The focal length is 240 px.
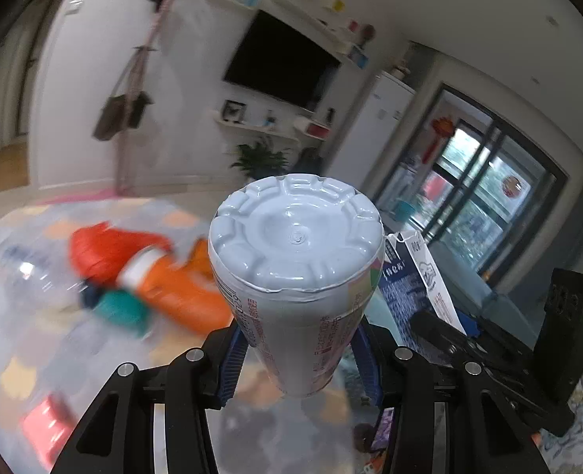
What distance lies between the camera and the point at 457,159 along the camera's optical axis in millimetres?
3301

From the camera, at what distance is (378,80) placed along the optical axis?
6.820 feet

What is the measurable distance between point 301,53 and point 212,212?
1491 mm

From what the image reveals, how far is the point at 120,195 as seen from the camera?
1.375 m

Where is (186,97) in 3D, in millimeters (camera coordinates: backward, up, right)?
(-1380, 981, -739)

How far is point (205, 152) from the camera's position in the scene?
1.807 meters

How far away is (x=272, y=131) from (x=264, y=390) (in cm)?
212.3

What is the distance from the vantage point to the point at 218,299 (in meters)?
0.208

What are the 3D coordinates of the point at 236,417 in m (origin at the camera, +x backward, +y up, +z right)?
(-0.168, -0.159, -0.051)

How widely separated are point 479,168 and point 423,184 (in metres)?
1.741

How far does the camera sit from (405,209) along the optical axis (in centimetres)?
373.0

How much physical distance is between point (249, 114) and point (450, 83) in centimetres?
250.6

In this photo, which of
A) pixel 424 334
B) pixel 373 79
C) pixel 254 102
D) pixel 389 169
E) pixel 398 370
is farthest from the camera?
pixel 389 169

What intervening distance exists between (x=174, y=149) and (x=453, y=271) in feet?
7.818

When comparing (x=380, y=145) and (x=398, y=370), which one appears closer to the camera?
(x=398, y=370)

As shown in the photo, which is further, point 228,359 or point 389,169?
point 389,169

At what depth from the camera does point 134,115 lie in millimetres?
1024

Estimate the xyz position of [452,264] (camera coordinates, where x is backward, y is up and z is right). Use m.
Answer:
(-1.732, -0.220, 1.375)

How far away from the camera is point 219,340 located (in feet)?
0.287

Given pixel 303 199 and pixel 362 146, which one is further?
pixel 362 146

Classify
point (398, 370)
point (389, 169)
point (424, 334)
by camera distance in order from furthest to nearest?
point (389, 169) > point (424, 334) > point (398, 370)

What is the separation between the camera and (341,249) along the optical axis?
68 millimetres

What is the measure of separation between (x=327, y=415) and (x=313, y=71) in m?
2.303
